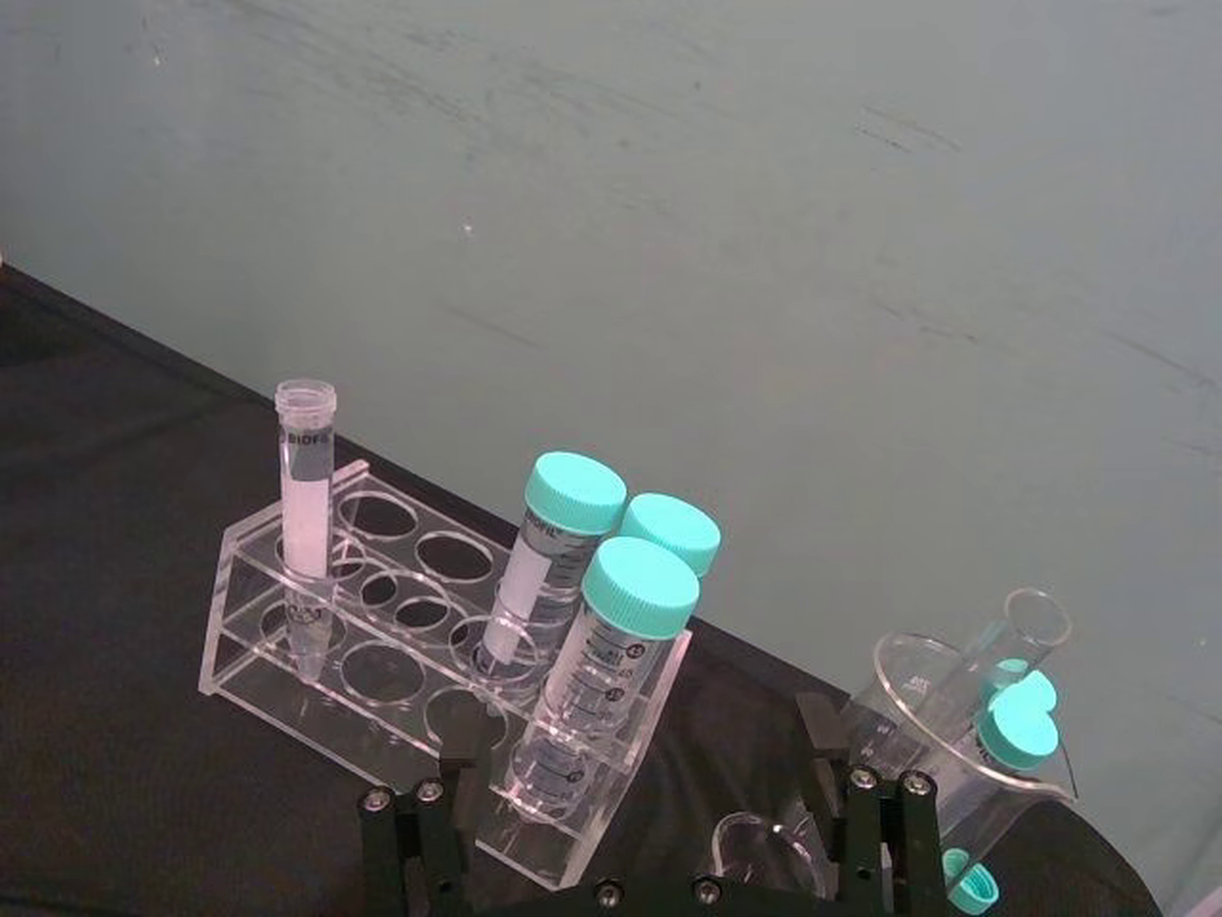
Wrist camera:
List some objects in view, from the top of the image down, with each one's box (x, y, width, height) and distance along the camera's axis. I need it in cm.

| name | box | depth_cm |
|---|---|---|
| clear test tube | [275, 378, 61, 304] | 23.2 |
| teal plastic cap | [525, 451, 101, 84] | 24.9 |
| clear test tube | [474, 451, 152, 229] | 24.6 |
| teal plastic cap | [619, 493, 103, 84] | 25.6 |
| teal plastic cap | [582, 537, 117, 103] | 21.8 |
| clear test tube | [508, 537, 191, 281] | 21.6 |
| teal plastic cap | [978, 686, 82, 86] | 24.8 |
| clear glass beaker | [706, 812, 126, 86] | 31.2 |

